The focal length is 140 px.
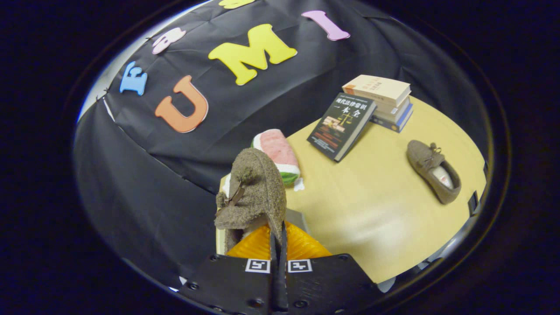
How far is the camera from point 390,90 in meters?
0.333

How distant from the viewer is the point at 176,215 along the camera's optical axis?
60.9 cm

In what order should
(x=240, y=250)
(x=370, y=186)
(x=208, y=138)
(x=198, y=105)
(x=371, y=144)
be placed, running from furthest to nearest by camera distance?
(x=208, y=138), (x=198, y=105), (x=371, y=144), (x=370, y=186), (x=240, y=250)

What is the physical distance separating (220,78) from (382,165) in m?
0.794

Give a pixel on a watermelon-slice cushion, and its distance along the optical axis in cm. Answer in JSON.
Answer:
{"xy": [280, 155], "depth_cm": 45.9}

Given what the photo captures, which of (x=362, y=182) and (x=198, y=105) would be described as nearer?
(x=362, y=182)

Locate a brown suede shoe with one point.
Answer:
(256, 193)

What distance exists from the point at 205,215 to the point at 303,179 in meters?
0.774

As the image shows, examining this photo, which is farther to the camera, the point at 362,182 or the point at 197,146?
the point at 197,146

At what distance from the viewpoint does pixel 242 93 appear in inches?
23.67

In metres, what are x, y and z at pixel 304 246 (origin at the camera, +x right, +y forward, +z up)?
(0.016, 0.088, -0.077)

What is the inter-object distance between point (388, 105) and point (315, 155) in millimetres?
363

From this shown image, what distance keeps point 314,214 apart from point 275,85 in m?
0.653

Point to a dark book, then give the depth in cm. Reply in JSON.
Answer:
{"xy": [341, 127], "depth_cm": 44.9}

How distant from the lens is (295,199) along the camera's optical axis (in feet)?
1.487

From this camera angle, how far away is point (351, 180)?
1.271 feet

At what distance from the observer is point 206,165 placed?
2.693ft

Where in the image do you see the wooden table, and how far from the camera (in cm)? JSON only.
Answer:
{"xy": [372, 205], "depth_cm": 30.0}

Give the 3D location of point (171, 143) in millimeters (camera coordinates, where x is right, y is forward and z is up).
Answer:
(-703, 661, 117)

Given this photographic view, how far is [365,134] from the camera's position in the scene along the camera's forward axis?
46.6 cm

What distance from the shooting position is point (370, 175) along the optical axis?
36.1 centimetres
